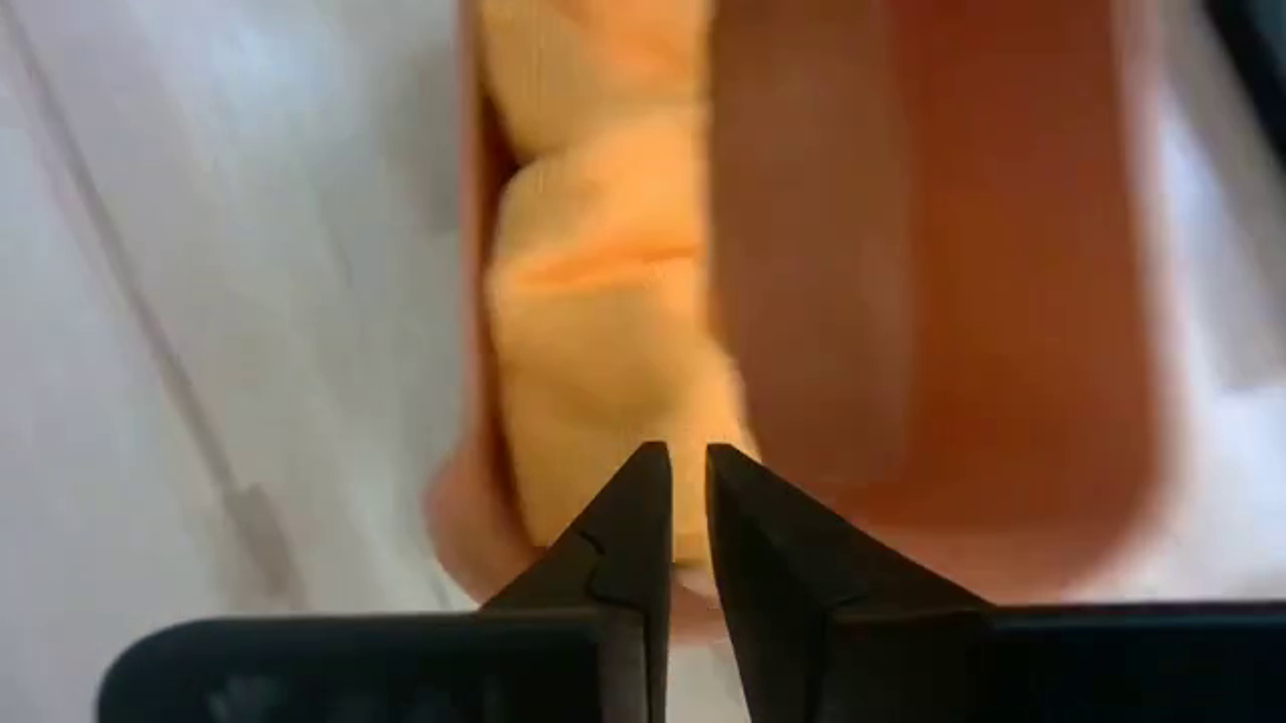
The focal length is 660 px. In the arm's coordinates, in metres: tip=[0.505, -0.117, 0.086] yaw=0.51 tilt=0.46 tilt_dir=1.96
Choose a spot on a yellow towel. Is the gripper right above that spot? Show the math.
Yellow towel: pixel (617, 378)
Where the gripper would land: (656, 447)
Gap right in the picture ≈ -0.014 m
Gap up in the picture ≈ 0.017 m
Picture right, in the arm's axes = (cos(yaw), sin(yaw)) = (cos(0.51), sin(0.51)) = (0.873, 0.488)
Picture up, in the arm's axes = (-sin(yaw), cos(yaw)) = (-0.488, 0.873)
Move = gap right * picture right + gap up * picture up = -0.014 * (0.873, 0.488) + 0.017 * (-0.488, 0.873) = (-0.021, 0.008) m
Goal = tip + move = (0.505, -0.117) + (-0.021, 0.008) = (0.484, -0.109) m
Distance to move = sqrt((-0.021)^2 + 0.008^2) = 0.022 m
Lined up (within 0.02 m)? 0.022 >= 0.02, so no
